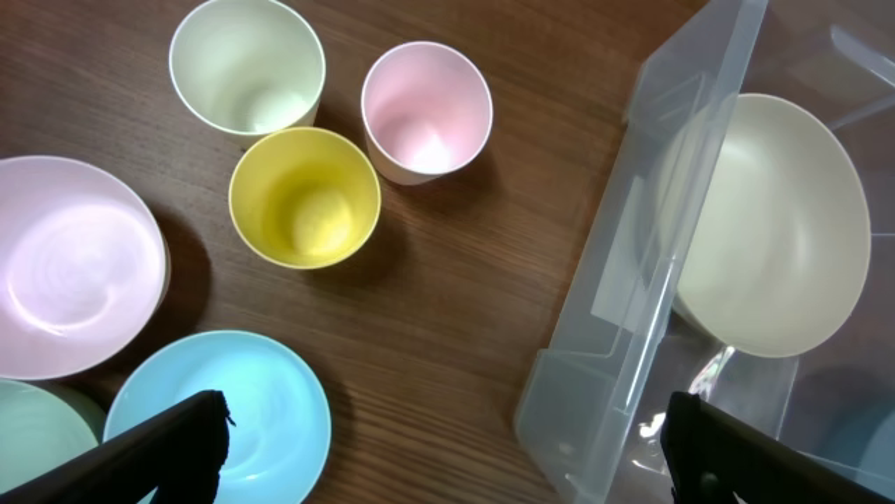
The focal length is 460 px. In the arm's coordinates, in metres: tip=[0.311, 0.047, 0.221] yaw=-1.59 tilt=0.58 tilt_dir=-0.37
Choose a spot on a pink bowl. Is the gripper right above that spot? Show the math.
Pink bowl: at (81, 242)
Going straight down, the gripper lands at: (372, 327)
Gap right in the image ~ -0.183 m
Gap up in the image ~ 0.052 m
Image right, in the arm's axes = (cos(yaw), sin(yaw)) = (cos(-1.59), sin(-1.59)) = (-0.019, -1.000)
Image up, in the arm's axes = (-sin(yaw), cos(yaw)) = (1.000, -0.019)
Move = gap right * image right + gap up * image up = -0.183 * (-0.019, -1.000) + 0.052 * (1.000, -0.019) = (0.055, 0.182) m
New position = tip + move = (0.311, 0.047) + (0.055, 0.182) = (0.366, 0.229) m
Distance to move = sqrt(0.055**2 + 0.182**2) = 0.190 m
Lined up (within 0.02 m)? 0.190 >= 0.02, so no
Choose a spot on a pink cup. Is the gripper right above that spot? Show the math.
Pink cup: at (427, 107)
Going straight down, the gripper lands at: (372, 327)
Gap right in the image ~ 0.033 m
Gap up in the image ~ 0.157 m
Image right, in the arm's axes = (cos(yaw), sin(yaw)) = (cos(-1.59), sin(-1.59)) = (-0.019, -1.000)
Image up, in the arm's axes = (-sin(yaw), cos(yaw)) = (1.000, -0.019)
Move = gap right * image right + gap up * image up = 0.033 * (-0.019, -1.000) + 0.157 * (1.000, -0.019) = (0.156, -0.036) m
New position = tip + move = (0.311, 0.047) + (0.156, -0.036) = (0.467, 0.011) m
Distance to move = sqrt(0.156**2 + (-0.036)**2) = 0.160 m
Lined up (within 0.02 m)? 0.160 >= 0.02, so no
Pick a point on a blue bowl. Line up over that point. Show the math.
Blue bowl: at (238, 363)
Going straight down, the gripper lands at: (372, 327)
Gap right in the image ~ -0.088 m
Gap up in the image ~ -0.024 m
Image right, in the arm's axes = (cos(yaw), sin(yaw)) = (cos(-1.59), sin(-1.59)) = (-0.019, -1.000)
Image up, in the arm's axes = (-sin(yaw), cos(yaw)) = (1.000, -0.019)
Move = gap right * image right + gap up * image up = -0.088 * (-0.019, -1.000) + (-0.024) * (1.000, -0.019) = (-0.022, 0.088) m
New position = tip + move = (0.311, 0.047) + (-0.022, 0.088) = (0.289, 0.135) m
Distance to move = sqrt((-0.022)**2 + 0.088**2) = 0.091 m
Already lined up (within 0.02 m)? 0.091 >= 0.02, so no
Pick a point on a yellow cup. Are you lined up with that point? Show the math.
Yellow cup: at (305, 198)
Going straight down, the gripper lands at: (372, 327)
Gap right in the image ~ -0.049 m
Gap up in the image ~ 0.089 m
Image right, in the arm's axes = (cos(yaw), sin(yaw)) = (cos(-1.59), sin(-1.59)) = (-0.019, -1.000)
Image up, in the arm's axes = (-sin(yaw), cos(yaw)) = (1.000, -0.019)
Move = gap right * image right + gap up * image up = -0.049 * (-0.019, -1.000) + 0.089 * (1.000, -0.019) = (0.090, 0.047) m
New position = tip + move = (0.311, 0.047) + (0.090, 0.047) = (0.401, 0.094) m
Distance to move = sqrt(0.090**2 + 0.047**2) = 0.102 m
Lined up (within 0.02 m)? 0.102 >= 0.02, so no
